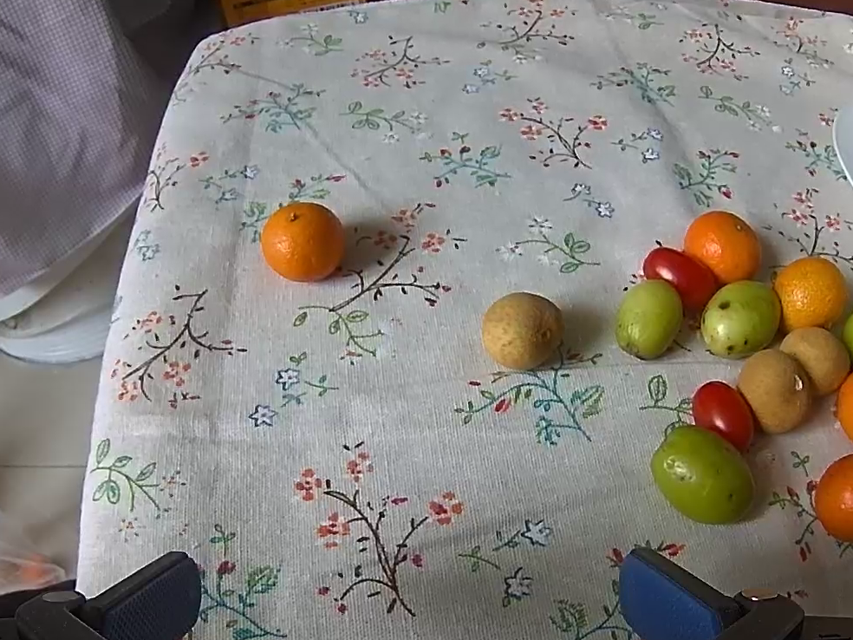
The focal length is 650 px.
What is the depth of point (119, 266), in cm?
58.7
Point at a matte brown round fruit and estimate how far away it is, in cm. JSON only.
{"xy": [774, 382], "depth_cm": 19.6}
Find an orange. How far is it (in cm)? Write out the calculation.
Location: (302, 238)
Opposite edges: (260, 241), (344, 241)
Apparent size = 344 - 260 = 84 px
Real size ≈ 3.3 cm
Distance from the camera = focal length × real size / apparent size = 650 × 3.3 / 84 = 25.5 cm
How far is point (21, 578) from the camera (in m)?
0.467
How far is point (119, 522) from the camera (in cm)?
20.3
